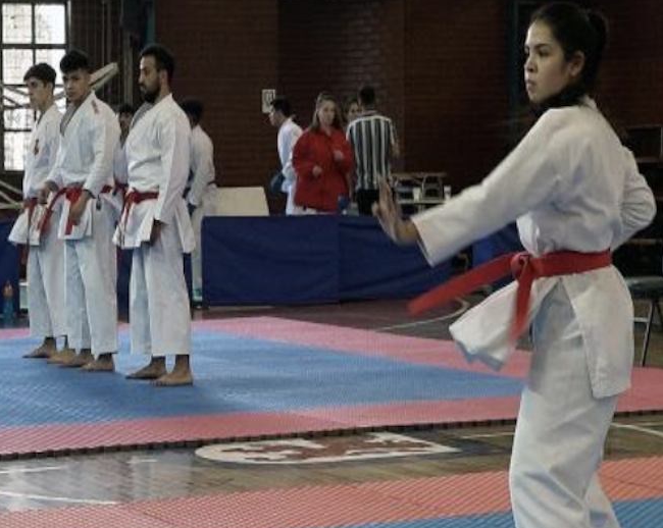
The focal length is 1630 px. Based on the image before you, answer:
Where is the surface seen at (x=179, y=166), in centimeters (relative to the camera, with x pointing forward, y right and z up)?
(891, -83, 53)

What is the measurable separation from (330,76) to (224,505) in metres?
13.6

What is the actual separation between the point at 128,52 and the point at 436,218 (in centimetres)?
1354

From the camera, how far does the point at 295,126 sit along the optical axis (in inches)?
591

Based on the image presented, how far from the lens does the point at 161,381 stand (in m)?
9.05

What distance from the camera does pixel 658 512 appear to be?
5.69 meters

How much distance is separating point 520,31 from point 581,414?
15557mm

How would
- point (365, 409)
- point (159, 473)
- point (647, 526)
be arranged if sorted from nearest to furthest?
1. point (647, 526)
2. point (159, 473)
3. point (365, 409)

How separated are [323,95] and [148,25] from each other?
316 cm

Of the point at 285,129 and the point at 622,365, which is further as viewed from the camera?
the point at 285,129

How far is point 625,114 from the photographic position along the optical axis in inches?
727

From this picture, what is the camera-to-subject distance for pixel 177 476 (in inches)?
255

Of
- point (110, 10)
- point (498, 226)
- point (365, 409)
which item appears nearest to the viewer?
point (498, 226)

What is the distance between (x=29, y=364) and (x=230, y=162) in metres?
7.39

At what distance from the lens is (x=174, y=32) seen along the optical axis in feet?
55.5

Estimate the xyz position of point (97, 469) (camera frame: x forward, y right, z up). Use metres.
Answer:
(6.65, -0.95, -0.84)

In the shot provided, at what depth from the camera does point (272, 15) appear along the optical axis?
17.4 meters

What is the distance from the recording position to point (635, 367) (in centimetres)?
1003

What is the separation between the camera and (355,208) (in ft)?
52.2

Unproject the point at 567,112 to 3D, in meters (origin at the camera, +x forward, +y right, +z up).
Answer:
(3.94, 0.57, 0.36)

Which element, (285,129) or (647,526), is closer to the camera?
(647,526)

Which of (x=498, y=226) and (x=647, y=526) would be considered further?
(x=647, y=526)

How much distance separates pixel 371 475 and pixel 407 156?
12102 millimetres
